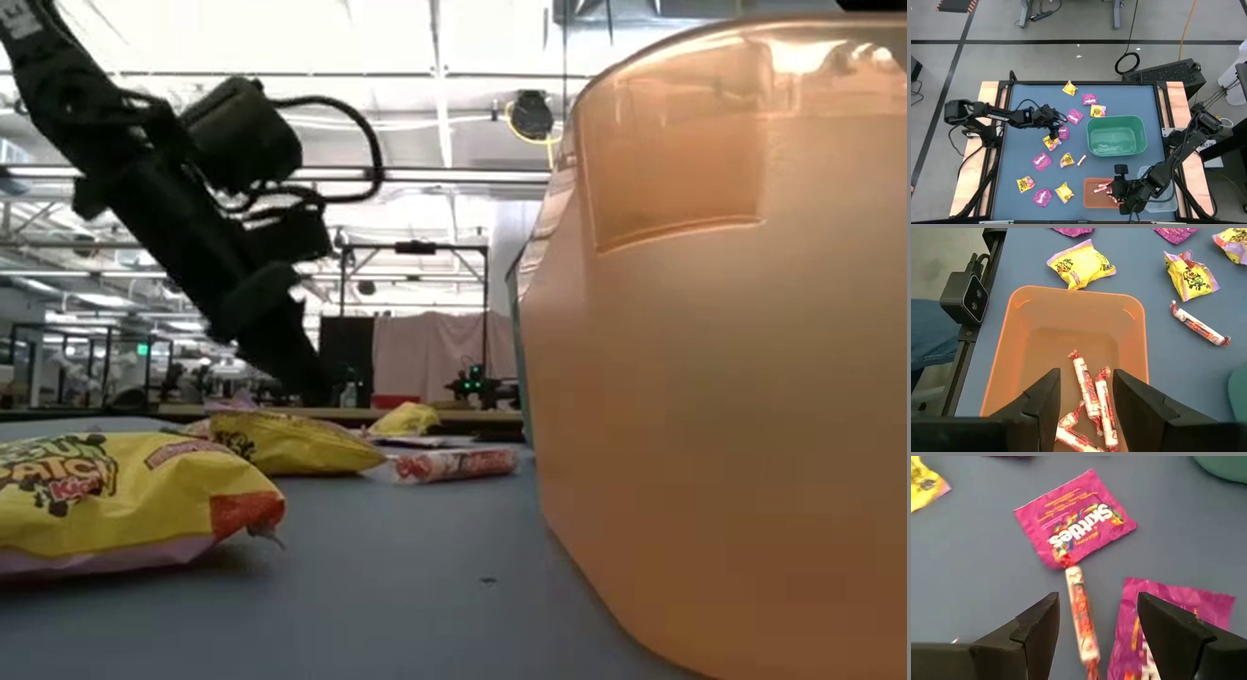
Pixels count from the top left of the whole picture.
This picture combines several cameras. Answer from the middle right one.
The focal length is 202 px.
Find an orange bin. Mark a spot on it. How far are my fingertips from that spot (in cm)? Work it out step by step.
Where the fingertips would meet: pixel (1090, 375), depth ~ 10.9 cm
Orange bin: pixel (1030, 340), depth ~ 24.0 cm
Forward = object depth - fingertip depth = 24.0 - 10.9 = 13.1 cm
Right of the fingertips ~ -5.8 cm
Down from the fingertips ~ -1.9 cm
Distance = sqrt(forward**2 + right**2 + down**2) = sqrt(13.1**2 + (-5.8)**2 + (-1.9)**2) = 14.5 cm
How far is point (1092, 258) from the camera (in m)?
0.27
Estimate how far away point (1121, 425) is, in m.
0.09
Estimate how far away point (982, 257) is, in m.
0.27
